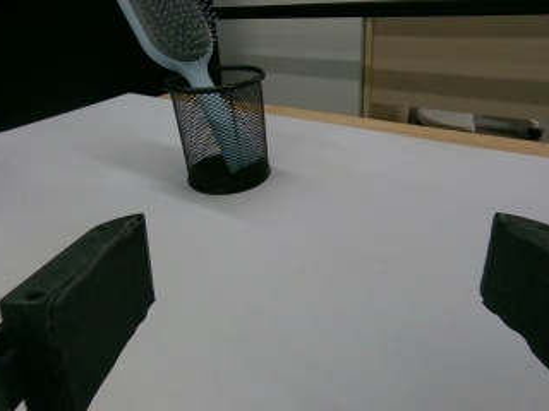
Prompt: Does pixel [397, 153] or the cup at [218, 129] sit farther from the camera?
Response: pixel [397, 153]

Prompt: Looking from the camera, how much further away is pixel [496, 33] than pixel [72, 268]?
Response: 110.4 centimetres

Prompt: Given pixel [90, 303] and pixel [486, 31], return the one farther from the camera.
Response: pixel [486, 31]

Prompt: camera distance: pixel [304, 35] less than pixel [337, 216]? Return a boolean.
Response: false

